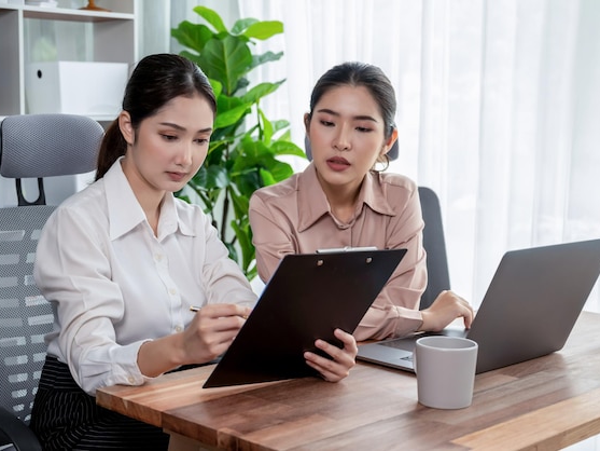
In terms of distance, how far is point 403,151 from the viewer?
361 centimetres

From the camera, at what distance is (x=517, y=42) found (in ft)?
10.3

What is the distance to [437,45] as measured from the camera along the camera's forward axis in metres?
3.40

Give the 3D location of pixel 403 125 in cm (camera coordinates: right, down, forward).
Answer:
(39, -38, 357)

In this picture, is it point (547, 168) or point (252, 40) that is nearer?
point (547, 168)

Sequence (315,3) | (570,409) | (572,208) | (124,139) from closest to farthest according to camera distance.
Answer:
1. (570,409)
2. (124,139)
3. (572,208)
4. (315,3)

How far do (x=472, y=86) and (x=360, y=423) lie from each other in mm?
2213

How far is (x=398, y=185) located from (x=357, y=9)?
1.68 metres

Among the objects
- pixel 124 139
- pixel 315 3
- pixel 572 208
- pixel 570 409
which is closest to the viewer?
pixel 570 409

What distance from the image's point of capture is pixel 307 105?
407 centimetres

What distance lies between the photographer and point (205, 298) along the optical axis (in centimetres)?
195

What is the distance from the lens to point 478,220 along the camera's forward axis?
3307 mm

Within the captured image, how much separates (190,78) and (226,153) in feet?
7.75

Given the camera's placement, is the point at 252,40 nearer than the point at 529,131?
No

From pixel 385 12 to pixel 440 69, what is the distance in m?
0.38

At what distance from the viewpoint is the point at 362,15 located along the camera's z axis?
3691mm

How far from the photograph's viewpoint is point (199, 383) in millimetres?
1490

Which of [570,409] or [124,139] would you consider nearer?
[570,409]

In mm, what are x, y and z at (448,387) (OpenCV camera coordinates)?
(218, 238, 1376)

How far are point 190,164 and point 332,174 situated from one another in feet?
1.22

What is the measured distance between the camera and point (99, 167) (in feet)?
6.65

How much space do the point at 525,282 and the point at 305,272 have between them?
39 centimetres

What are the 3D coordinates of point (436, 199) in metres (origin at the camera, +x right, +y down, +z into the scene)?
(0.37, -0.07, 2.51)
